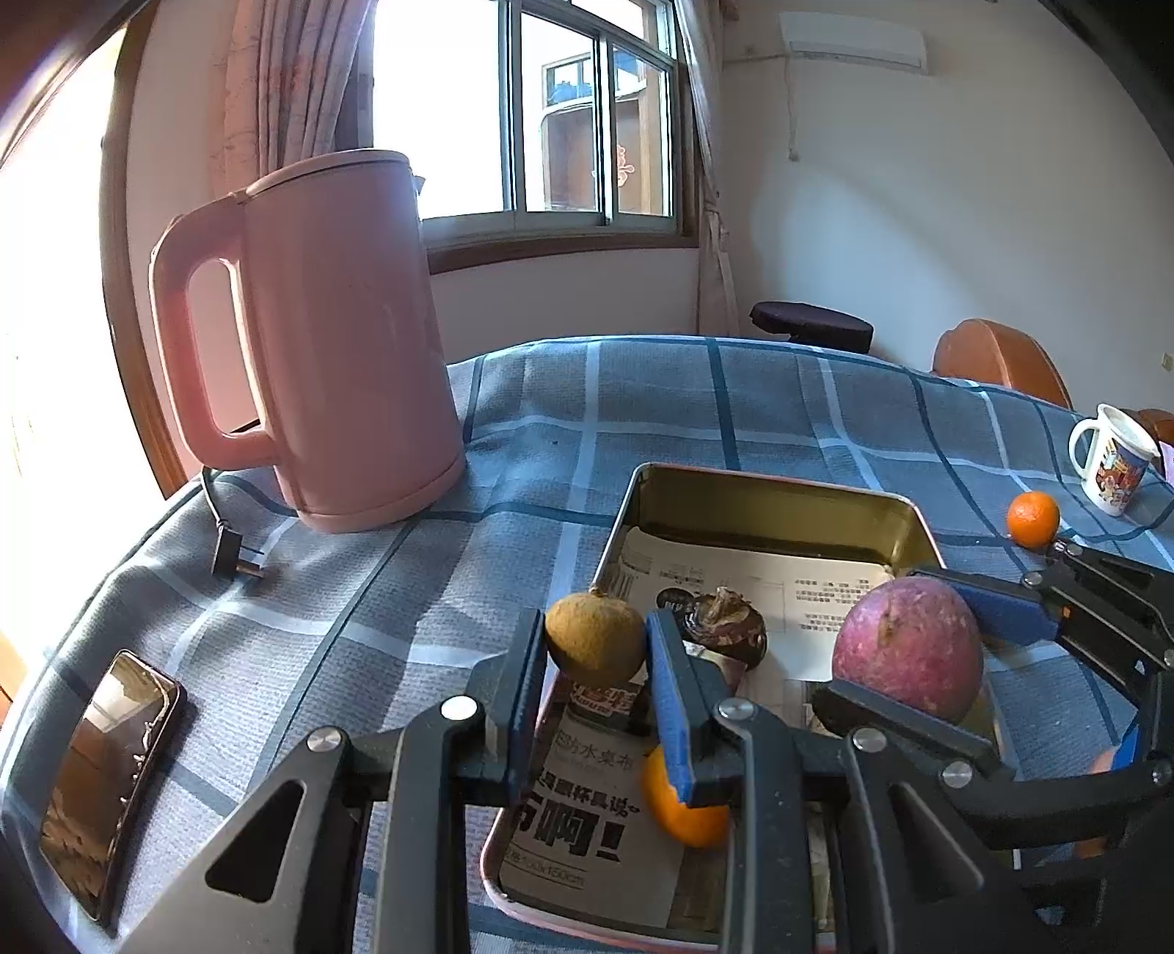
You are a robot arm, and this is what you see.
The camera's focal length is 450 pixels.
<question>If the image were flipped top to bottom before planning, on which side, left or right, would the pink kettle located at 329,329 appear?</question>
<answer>Left</answer>
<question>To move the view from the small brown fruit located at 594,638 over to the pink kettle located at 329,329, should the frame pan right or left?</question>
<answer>Left</answer>
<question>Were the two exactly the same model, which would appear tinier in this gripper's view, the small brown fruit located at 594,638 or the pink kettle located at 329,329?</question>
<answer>The pink kettle</answer>
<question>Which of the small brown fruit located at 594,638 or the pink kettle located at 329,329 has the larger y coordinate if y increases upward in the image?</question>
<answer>The pink kettle</answer>
